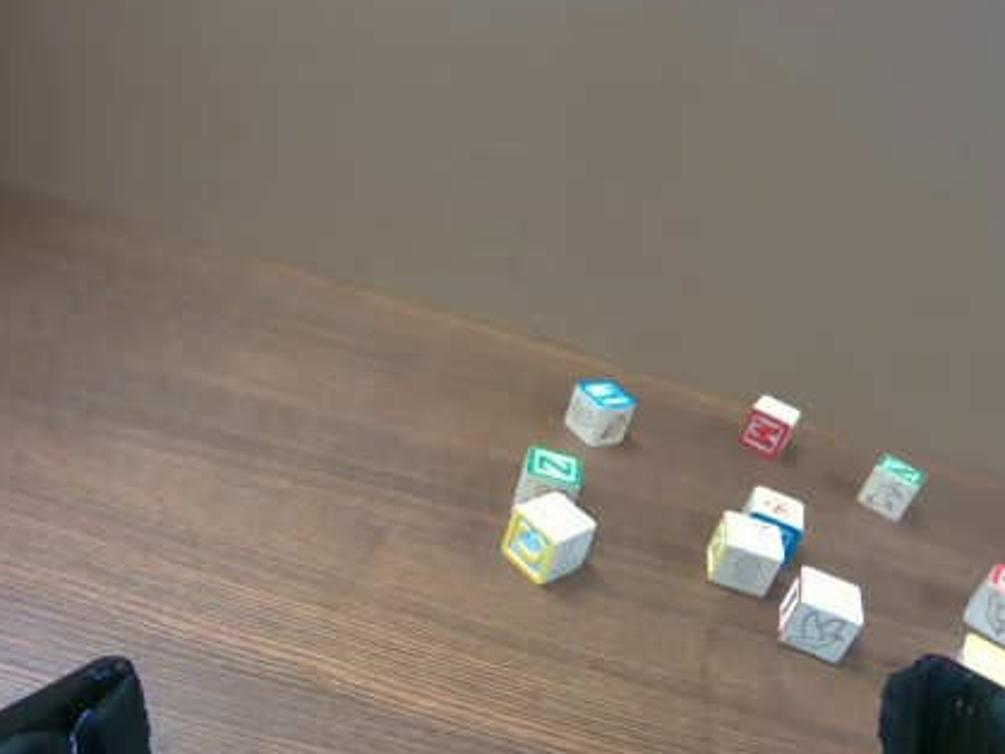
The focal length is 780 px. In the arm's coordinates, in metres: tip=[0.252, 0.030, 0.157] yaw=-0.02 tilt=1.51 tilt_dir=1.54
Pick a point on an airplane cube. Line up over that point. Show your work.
Airplane cube: pixel (823, 601)
Where the gripper would land: below the image
Gap right in the image ≈ 0.184 m
Gap up in the image ≈ 0.218 m
Image right, in the arm's axes = (cos(yaw), sin(yaw)) = (cos(-0.02), sin(-0.02)) = (1.000, -0.020)
Image up, in the arm's axes = (-sin(yaw), cos(yaw)) = (0.020, 1.000)
Move = gap right × image right + gap up × image up = 0.184 × (1.000, -0.020) + 0.218 × (0.020, 1.000) = (0.188, 0.214) m
Target = tip + move = (0.252, 0.030) + (0.188, 0.214) = (0.440, 0.244) m
Length of the move = √(0.188² + 0.214²) = 0.285 m
Lined up already (within 0.02 m)? 0.285 ≥ 0.02, so no
